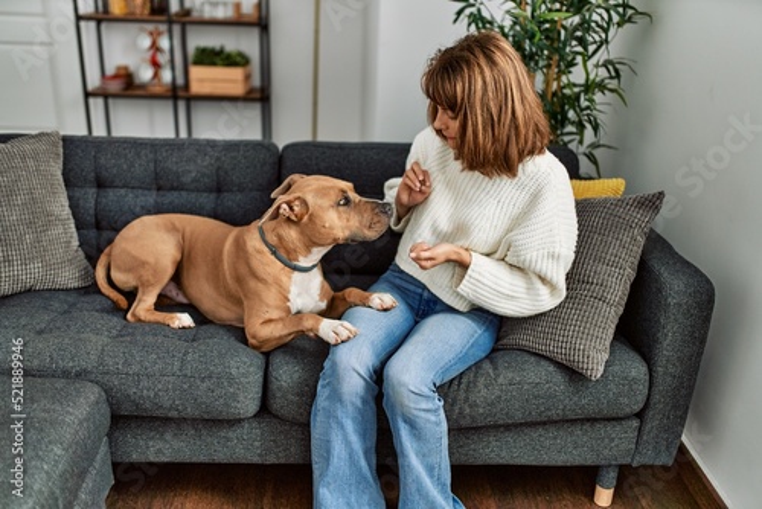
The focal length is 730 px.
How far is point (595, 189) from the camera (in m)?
2.160
